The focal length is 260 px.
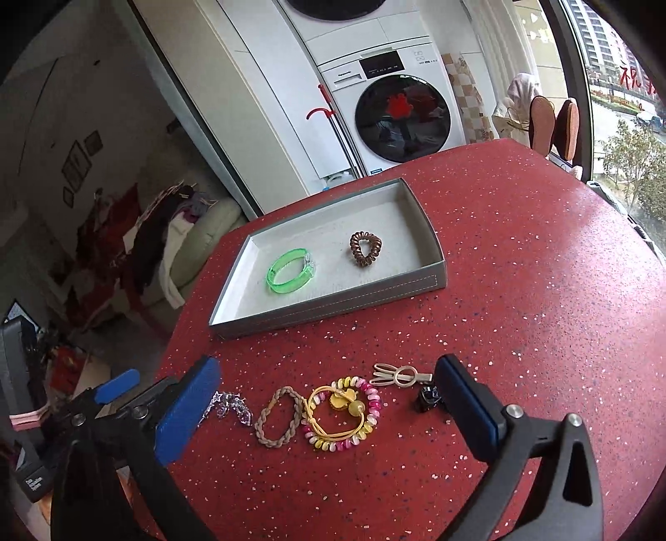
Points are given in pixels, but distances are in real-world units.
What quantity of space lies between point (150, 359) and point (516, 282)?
1.95 m

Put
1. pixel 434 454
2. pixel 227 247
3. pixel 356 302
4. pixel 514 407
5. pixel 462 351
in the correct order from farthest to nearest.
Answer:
pixel 227 247
pixel 356 302
pixel 462 351
pixel 434 454
pixel 514 407

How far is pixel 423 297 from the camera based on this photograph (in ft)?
0.80

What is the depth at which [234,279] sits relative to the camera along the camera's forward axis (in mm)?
385

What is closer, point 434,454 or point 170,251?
point 434,454

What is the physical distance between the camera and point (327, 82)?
37.55 inches

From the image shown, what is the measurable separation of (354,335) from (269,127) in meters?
1.00

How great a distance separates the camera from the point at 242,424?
0.745 ft

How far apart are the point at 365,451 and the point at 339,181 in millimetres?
1396

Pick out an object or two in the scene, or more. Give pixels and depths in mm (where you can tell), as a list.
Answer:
- pink-yellow coil tie (344, 412)
- green bangle (290, 271)
- brown coil hair tie (365, 248)
- beige bunny clip (398, 375): 199 mm
- grey tray (333, 304): 261 mm
- braided brown band (280, 416)

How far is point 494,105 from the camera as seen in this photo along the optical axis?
94.7 centimetres

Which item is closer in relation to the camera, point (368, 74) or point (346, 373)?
point (346, 373)

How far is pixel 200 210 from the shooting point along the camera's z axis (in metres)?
1.12

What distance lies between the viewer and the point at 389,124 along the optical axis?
1.08 meters

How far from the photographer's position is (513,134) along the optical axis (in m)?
0.70

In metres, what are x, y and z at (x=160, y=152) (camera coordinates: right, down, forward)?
(-1.149, -0.909, 1.324)

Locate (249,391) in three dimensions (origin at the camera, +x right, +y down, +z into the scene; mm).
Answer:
(-84, 118, 255)
